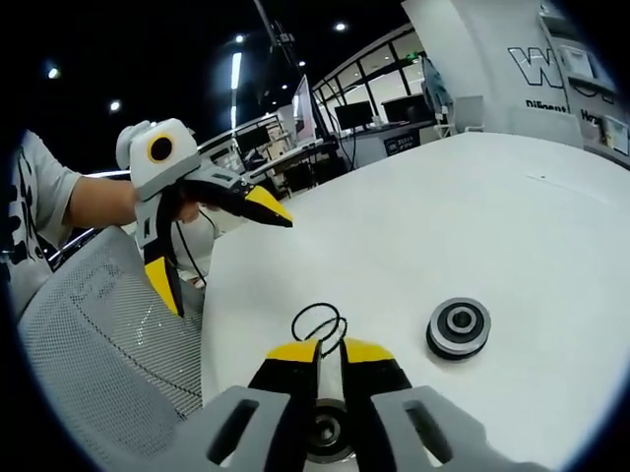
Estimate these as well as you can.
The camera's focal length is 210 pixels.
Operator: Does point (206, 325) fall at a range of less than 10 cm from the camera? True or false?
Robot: False
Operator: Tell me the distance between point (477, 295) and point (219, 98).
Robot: 458.5 cm
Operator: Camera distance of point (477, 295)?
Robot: 12.5 cm
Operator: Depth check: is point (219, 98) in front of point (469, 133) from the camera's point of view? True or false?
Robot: False
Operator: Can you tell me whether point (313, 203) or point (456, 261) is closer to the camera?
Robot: Point (456, 261)
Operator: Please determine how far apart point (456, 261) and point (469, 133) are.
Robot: 95.2 cm
